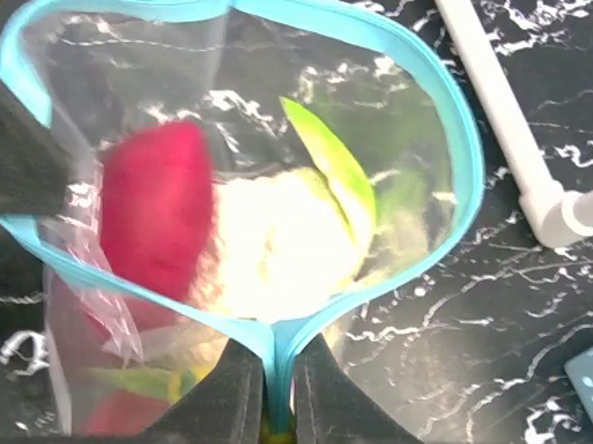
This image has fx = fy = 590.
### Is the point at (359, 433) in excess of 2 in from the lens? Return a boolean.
true

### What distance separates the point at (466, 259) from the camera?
It's roughly 45.3 cm from the lens.

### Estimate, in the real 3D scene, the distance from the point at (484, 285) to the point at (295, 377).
Somewhere around 37.6 cm.

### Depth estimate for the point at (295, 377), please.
10.3 cm.

